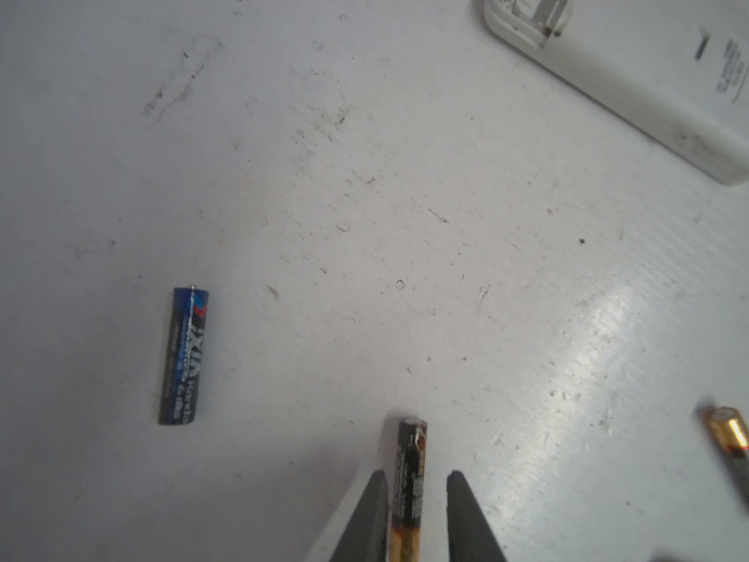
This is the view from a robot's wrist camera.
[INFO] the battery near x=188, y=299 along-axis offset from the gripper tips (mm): 39
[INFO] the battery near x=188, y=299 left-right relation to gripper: left
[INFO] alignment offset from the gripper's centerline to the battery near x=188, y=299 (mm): left: 77, up: 41
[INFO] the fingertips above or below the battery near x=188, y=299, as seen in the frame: below
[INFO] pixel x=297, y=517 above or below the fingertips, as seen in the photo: below
